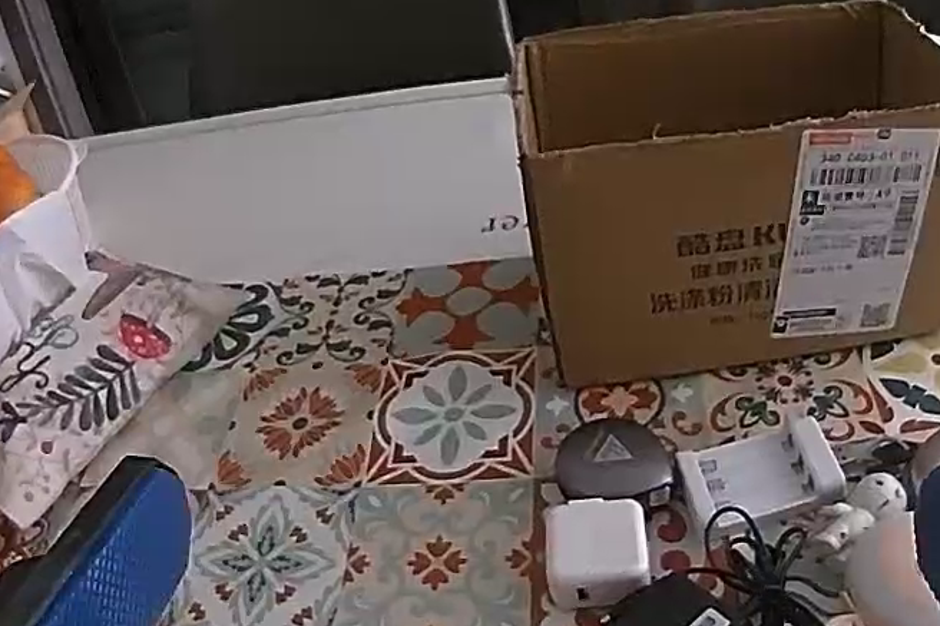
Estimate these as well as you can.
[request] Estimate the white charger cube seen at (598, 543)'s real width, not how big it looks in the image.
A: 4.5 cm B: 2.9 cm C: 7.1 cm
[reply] A
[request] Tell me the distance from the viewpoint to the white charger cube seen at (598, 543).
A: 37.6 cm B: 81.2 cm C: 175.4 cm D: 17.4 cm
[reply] A
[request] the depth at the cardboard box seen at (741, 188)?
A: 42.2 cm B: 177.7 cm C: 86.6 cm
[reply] A
